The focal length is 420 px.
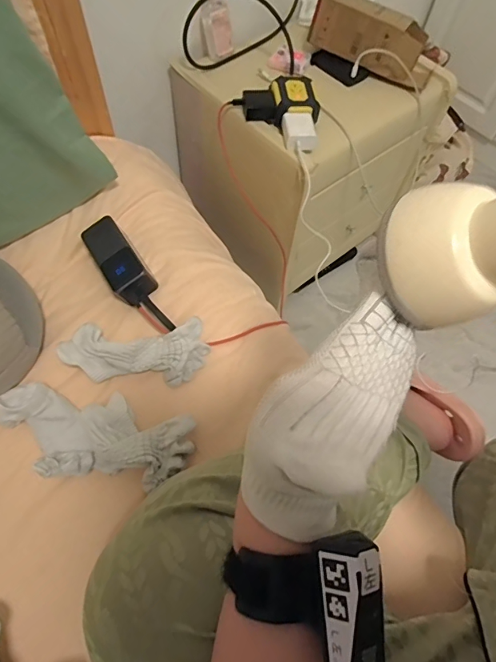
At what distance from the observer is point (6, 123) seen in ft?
1.663

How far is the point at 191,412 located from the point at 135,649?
10.72 inches

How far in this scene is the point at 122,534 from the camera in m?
0.339

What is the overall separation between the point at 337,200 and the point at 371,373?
2.774ft

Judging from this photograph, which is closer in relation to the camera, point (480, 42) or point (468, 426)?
point (468, 426)

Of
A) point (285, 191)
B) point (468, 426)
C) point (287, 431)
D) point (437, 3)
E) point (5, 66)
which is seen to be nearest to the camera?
point (287, 431)

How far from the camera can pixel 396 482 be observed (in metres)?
0.471

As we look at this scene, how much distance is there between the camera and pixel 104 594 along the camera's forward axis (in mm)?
307

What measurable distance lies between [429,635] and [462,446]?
10.39 inches

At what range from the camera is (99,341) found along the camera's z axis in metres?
0.522

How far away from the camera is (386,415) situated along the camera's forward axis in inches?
10.12

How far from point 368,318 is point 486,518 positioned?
436 mm

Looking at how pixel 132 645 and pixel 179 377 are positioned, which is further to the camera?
pixel 179 377

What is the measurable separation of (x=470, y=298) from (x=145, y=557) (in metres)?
0.284

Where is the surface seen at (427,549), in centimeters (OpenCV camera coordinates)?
(21.2, 25.8, 49.2)

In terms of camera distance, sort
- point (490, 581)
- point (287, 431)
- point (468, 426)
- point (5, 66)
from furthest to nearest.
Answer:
point (468, 426), point (5, 66), point (490, 581), point (287, 431)

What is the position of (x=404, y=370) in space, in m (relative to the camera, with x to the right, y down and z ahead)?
(0.098, 0.025, 0.260)

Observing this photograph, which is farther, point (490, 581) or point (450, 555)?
point (450, 555)

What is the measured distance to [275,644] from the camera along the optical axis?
9.44 inches

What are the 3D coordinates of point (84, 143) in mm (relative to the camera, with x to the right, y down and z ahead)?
(-230, -265, 588)

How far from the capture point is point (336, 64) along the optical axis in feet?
2.921

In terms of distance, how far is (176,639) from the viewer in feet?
0.919

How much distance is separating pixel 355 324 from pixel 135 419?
1.172 feet
